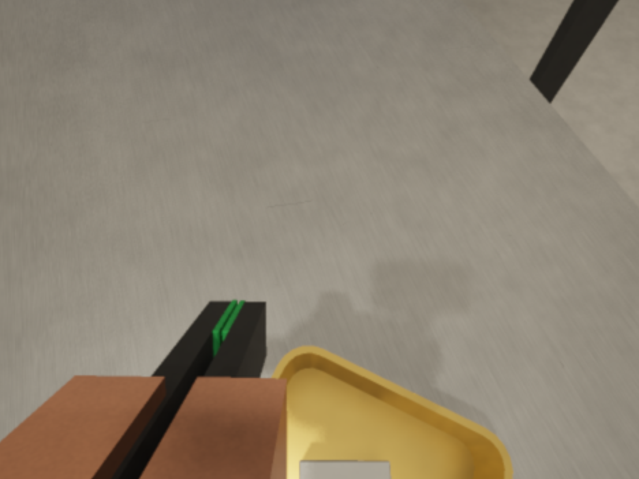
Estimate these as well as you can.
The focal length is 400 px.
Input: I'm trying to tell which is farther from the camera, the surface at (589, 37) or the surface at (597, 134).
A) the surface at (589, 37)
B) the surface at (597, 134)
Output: B
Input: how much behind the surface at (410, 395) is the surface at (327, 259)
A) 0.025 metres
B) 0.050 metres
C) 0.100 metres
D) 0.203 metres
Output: C
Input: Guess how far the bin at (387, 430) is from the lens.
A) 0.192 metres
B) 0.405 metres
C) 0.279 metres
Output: C
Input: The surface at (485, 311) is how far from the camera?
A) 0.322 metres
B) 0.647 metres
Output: A
